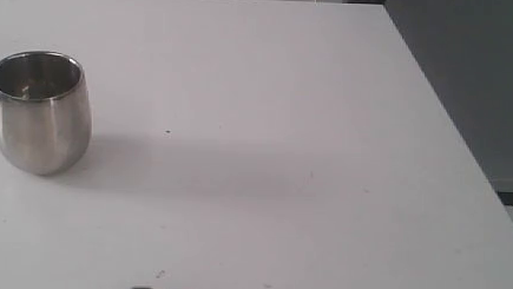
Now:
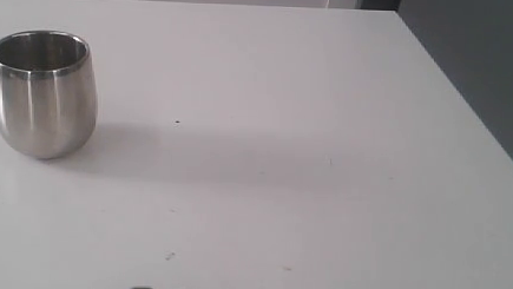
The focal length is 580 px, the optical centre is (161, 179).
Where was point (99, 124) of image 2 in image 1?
[94, 137]
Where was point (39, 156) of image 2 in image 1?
[38, 172]
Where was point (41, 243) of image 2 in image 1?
[42, 262]
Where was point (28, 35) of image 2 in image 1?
[24, 57]
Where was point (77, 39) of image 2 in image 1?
[72, 61]
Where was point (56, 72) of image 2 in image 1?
[52, 99]
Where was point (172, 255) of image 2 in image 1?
[163, 272]
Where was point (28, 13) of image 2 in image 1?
[24, 11]
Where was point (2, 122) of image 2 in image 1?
[2, 141]
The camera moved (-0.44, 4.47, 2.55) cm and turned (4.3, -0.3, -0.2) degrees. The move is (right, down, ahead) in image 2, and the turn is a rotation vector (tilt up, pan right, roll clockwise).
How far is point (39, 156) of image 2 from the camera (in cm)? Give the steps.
In image 1: (38, 172)
Lens distortion: small
Without the rotation = (38, 172) rotated by (-4.3, 0.3, 0.2) degrees = (41, 215)
Disparity in y = 215 - 156 = 59 px
Pixels from centre = 215 - 179 = 36 px
Depth = (focal length * move down - pixels from centre * move ahead) / disparity = (580 * 4.47 - 36 * 2.55) / 59 = (2592.6 - 91.8) / 59 = 2500.8 / 59 = 42.4 cm
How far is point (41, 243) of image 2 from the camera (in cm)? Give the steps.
In image 1: (42, 262)
Lens distortion: small
Without the rotation = (42, 262) rotated by (-4.3, 0.3, 0.2) degrees = (43, 306)
Disparity in y = 306 - 243 = 63 px
Pixels from centre = 306 - 179 = 127 px
Depth = (focal length * move down - pixels from centre * move ahead) / disparity = (580 * 4.47 - 127 * 2.55) / 63 = (2592.6 - 323.85) / 63 = 2268.75 / 63 = 36.0 cm
